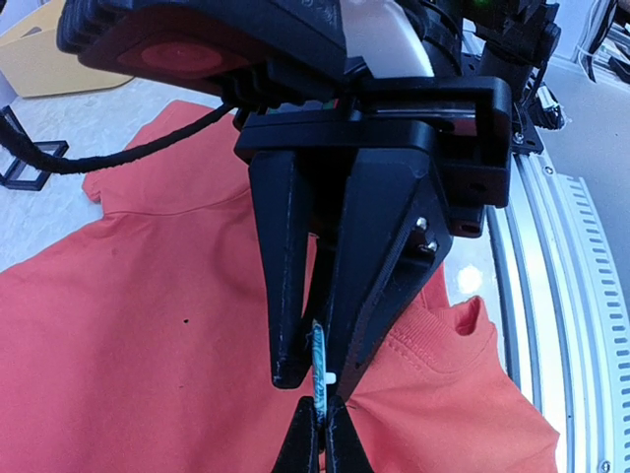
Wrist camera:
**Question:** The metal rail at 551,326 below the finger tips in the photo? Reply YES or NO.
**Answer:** NO.

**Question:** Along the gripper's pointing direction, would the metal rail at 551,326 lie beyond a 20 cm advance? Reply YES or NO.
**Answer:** NO

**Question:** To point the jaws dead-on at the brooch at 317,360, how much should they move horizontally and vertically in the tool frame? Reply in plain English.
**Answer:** 0.1 cm left and 1.6 cm up to line up with the brooch at 317,360.

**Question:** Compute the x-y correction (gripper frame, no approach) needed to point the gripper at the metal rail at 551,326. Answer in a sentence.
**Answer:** Aligning the claw with the metal rail at 551,326 in the tool frame takes 17.7 cm right and 6.8 cm down.

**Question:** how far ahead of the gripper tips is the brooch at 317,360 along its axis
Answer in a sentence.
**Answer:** That'd be 0.5 cm.

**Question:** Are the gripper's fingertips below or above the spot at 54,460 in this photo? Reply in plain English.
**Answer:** In the photo, the gripper's fingertips are above the spot at 54,460.

